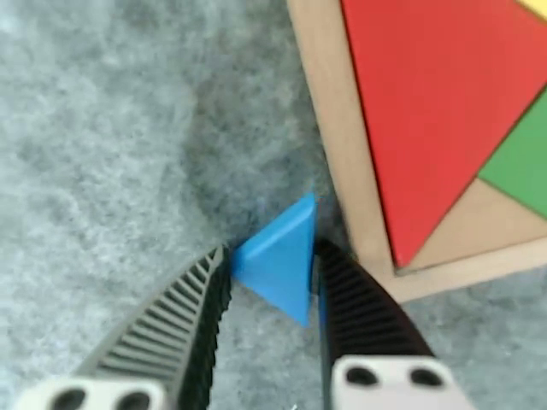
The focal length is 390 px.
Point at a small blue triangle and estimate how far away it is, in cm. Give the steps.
Position in the image: (278, 257)
Edges: (233, 255), (312, 259)
Apparent size = √((312 - 233)² + (259 - 255)²) = 79 px
Actual size ≈ 2.5 cm
Depth = focal length × actual size / apparent size = 390 × 2.5 / 79 = 12.3 cm
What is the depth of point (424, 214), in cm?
10.8
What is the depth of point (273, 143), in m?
0.11
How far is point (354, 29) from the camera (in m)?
0.08
